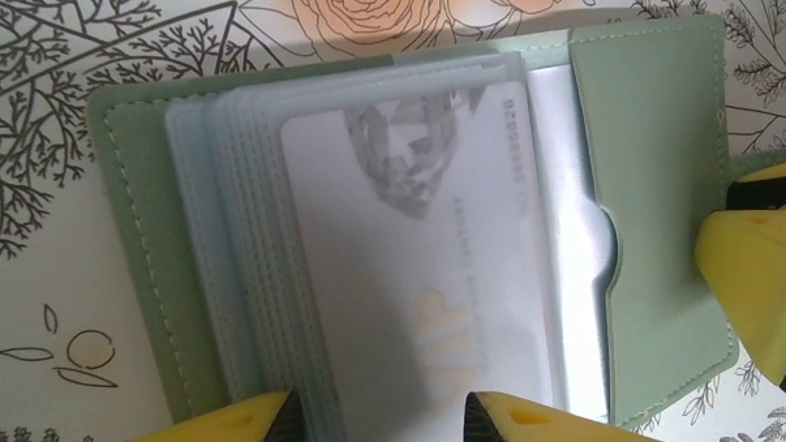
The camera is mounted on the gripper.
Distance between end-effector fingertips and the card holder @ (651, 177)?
9.3 centimetres
